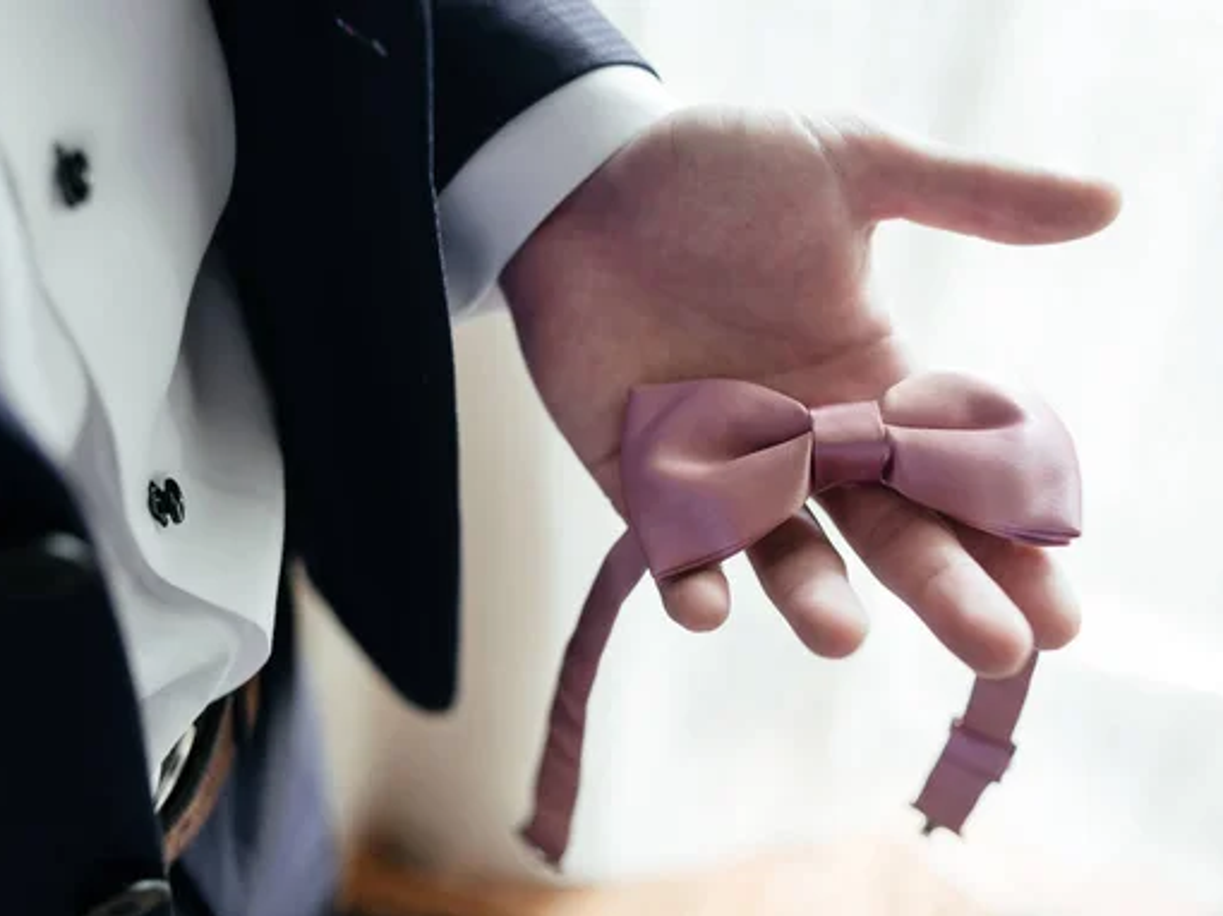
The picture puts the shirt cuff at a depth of 16.0 inches.
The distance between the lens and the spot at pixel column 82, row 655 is 12.4 inches.
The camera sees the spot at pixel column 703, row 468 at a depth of 15.2 inches.
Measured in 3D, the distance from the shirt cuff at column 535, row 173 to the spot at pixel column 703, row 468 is 3.4 inches.
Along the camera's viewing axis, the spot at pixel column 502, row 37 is 15.7 inches out.
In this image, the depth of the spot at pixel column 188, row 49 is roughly 14.3 inches.
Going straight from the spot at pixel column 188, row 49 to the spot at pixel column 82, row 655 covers 5.5 inches.
